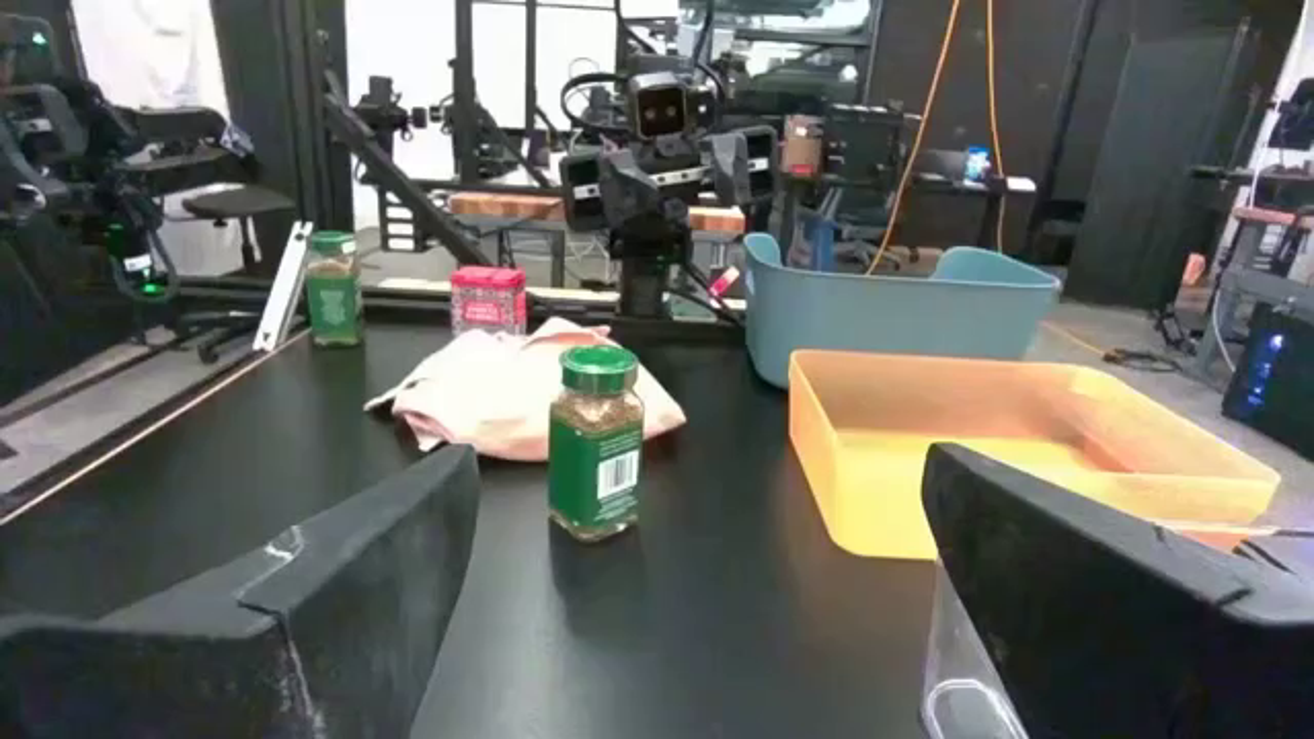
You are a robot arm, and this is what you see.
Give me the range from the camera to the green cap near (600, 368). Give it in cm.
35.8 cm

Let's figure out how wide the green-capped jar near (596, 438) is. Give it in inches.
2.0 in

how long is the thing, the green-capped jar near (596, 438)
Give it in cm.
11.4 cm

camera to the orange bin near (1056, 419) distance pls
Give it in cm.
54.2 cm

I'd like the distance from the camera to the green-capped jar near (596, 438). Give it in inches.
14.5 in

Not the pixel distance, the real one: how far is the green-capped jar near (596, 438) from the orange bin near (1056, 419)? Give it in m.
0.402 m

